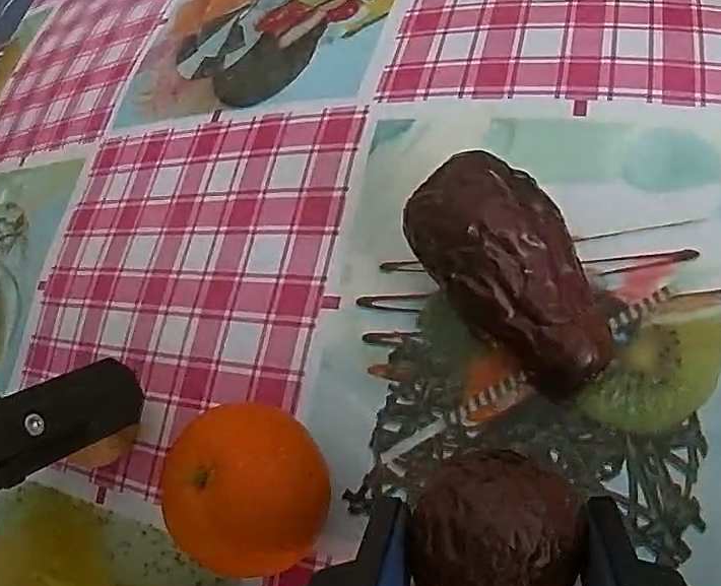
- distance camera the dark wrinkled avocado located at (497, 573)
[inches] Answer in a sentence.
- In camera coordinates, the dark wrinkled avocado located at (497, 573) has a depth of 3.7 in.
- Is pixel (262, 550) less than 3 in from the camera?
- no
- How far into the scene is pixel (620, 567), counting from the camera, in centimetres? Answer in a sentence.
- The camera sees pixel (620, 567) at a depth of 8.1 cm.
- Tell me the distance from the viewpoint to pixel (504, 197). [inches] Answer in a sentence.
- Pixel (504, 197) sits 4.9 in from the camera.
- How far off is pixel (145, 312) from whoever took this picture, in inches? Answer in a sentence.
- Pixel (145, 312) has a depth from the camera of 7.4 in.
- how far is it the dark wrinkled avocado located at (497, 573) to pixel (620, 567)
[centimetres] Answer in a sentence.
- The distance separating the dark wrinkled avocado located at (497, 573) and pixel (620, 567) is roughly 2.1 cm.
